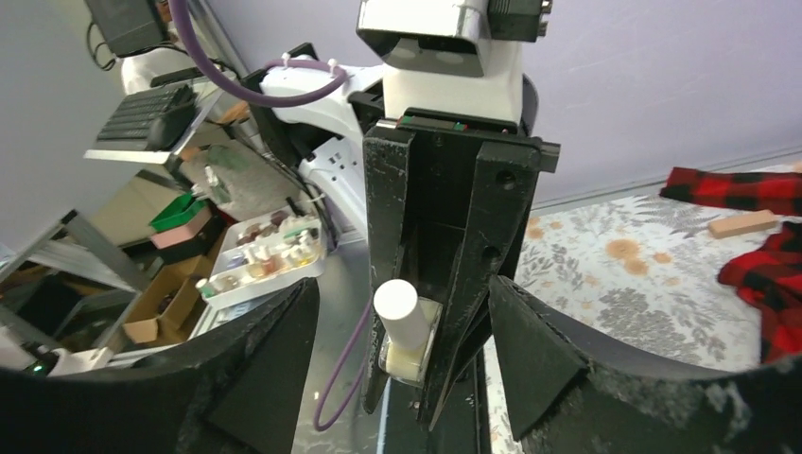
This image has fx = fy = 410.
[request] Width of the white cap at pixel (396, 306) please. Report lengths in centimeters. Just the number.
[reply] 1.5
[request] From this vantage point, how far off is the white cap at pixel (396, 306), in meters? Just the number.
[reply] 0.145
